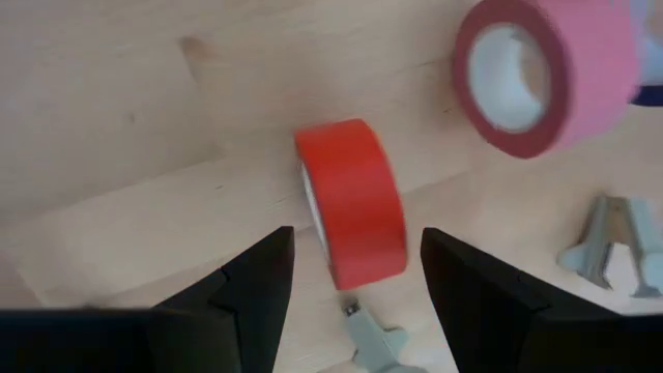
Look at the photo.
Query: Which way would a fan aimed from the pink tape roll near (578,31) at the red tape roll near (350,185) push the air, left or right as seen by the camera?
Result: Left.
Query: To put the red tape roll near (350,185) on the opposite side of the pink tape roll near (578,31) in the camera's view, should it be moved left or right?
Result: Right.
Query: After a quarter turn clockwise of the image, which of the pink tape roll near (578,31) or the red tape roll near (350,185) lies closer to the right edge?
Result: The pink tape roll.
